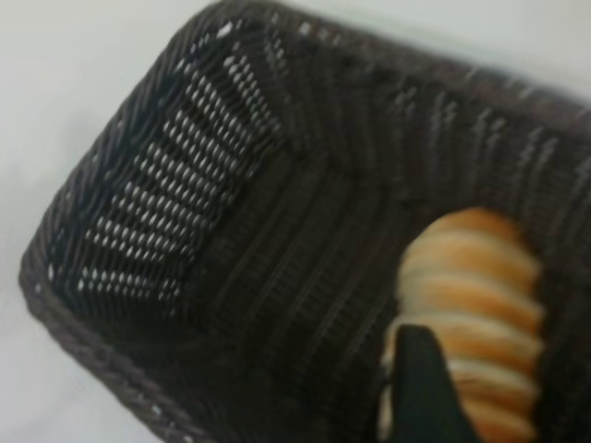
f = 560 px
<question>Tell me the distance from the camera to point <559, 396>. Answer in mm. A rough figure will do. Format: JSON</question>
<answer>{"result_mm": 281}</answer>
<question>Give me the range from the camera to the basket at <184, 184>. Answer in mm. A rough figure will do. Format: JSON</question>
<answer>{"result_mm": 351}</answer>
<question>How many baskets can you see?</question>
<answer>Just one.</answer>
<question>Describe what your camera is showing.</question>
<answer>I see a dark woven basket on a white surface with a golden-brown, ridged bread roll inside it, and a blurry dark shape, possibly my gripper, in front of the roll.</answer>
